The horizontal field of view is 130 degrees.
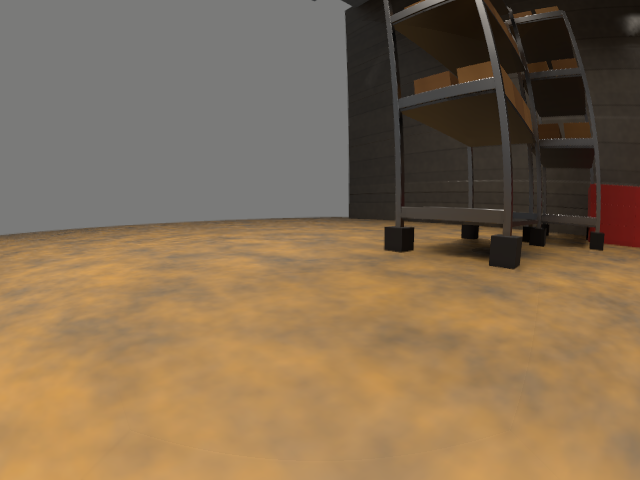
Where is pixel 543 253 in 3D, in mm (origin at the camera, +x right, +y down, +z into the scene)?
(1340, 81, 1314)

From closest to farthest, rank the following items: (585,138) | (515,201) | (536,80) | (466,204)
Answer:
(585,138) < (536,80) < (515,201) < (466,204)

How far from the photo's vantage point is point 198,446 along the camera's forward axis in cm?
20.7

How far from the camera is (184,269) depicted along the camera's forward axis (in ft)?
3.27

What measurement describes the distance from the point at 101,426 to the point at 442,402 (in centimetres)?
39.8

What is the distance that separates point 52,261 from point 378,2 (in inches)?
289.81

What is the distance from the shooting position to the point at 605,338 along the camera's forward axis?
32.0cm

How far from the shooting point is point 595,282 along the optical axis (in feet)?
2.17

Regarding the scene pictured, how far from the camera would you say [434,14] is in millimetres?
1156

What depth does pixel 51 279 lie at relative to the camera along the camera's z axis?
2.294 feet

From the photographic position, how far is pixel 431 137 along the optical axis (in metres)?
4.46

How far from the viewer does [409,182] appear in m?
4.94

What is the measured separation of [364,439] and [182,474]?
0.589 feet

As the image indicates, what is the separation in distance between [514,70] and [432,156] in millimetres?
2962

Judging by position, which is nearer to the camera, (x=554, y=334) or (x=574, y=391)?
(x=574, y=391)

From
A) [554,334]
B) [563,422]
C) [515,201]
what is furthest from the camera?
[515,201]

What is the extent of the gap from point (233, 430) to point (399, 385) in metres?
0.21

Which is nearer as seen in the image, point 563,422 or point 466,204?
point 563,422

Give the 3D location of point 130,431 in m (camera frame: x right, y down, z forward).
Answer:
(-0.202, 0.204, 0.202)

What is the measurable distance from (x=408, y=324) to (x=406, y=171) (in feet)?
16.04

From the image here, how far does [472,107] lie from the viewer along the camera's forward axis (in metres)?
1.20

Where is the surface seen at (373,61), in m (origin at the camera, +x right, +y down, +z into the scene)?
(1.175, -3.919, 5.245)

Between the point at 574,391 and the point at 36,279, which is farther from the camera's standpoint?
the point at 36,279
